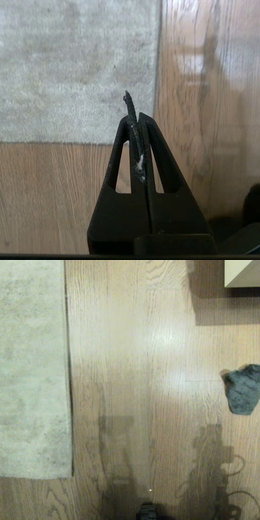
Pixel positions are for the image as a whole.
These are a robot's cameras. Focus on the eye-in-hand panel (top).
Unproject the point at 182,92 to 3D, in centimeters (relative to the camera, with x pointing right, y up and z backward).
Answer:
(11.3, 8.1, -51.6)

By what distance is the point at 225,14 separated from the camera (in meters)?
0.479

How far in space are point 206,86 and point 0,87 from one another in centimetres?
44.1

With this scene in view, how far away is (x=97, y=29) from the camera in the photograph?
463 mm

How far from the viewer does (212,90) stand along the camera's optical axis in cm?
51.7

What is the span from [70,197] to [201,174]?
12.76 inches

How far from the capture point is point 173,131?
21.16 inches

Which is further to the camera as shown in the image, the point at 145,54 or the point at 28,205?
the point at 28,205

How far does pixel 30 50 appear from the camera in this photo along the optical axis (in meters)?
0.469

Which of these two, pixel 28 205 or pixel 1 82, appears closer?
pixel 1 82

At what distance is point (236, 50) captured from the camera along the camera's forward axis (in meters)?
0.498

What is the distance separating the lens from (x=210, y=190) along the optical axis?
0.580 meters

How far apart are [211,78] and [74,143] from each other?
33.0 centimetres

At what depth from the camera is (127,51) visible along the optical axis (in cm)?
47.4

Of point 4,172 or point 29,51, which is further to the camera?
point 4,172

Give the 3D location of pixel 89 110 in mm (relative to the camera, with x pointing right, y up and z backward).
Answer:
(-87, 42, -500)

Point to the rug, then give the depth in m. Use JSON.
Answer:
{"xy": [22, 72], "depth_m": 0.479}

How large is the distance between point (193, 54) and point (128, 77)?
0.143 m
